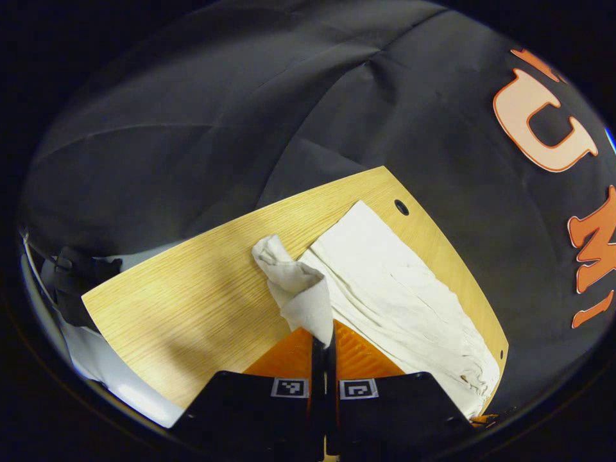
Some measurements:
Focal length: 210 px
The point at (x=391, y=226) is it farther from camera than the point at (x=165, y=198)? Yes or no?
No
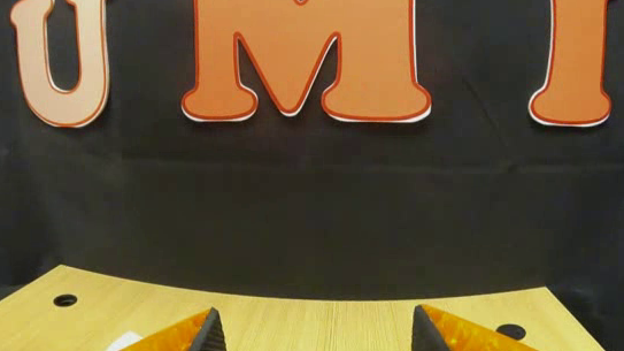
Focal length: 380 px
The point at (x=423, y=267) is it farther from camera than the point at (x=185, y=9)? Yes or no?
Yes
